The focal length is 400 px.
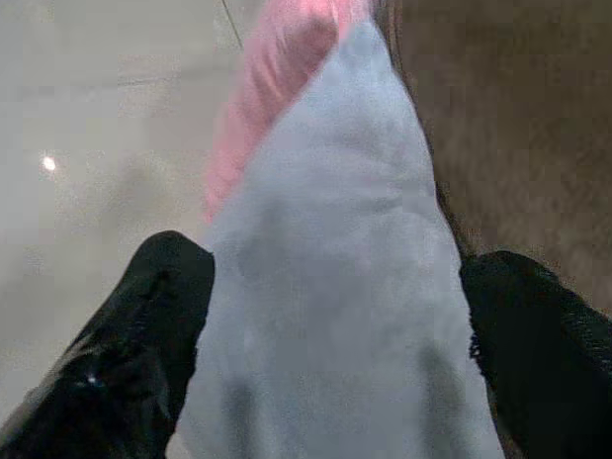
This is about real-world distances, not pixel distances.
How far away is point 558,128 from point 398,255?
0.110 meters

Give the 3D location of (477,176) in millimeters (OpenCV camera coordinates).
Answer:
(89, -28, 208)

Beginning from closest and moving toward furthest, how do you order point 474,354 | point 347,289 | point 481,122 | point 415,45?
point 474,354, point 347,289, point 481,122, point 415,45

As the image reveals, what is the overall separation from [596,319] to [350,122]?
0.519 ft

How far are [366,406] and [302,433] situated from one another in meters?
0.031

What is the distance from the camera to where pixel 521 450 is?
0.071m

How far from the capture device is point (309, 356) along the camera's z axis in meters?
0.170

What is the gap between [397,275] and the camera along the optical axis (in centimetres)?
17.2

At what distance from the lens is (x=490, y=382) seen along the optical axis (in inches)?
3.28

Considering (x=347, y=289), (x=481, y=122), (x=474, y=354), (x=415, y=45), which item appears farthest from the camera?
(x=415, y=45)

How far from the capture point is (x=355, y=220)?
0.610ft

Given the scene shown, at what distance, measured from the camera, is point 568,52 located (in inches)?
8.78

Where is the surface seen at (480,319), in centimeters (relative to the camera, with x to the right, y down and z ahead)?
(3.9, 2.0, 8.9)

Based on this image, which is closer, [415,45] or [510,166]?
[510,166]

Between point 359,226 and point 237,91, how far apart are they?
0.934 ft

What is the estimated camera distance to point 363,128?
205mm

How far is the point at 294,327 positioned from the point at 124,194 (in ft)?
1.700

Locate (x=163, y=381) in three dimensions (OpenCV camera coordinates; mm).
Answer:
(-23, 25, 66)

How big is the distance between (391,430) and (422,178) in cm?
11.5

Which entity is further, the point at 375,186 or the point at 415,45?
the point at 415,45

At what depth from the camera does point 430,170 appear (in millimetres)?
205

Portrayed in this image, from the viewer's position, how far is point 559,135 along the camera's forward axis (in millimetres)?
200
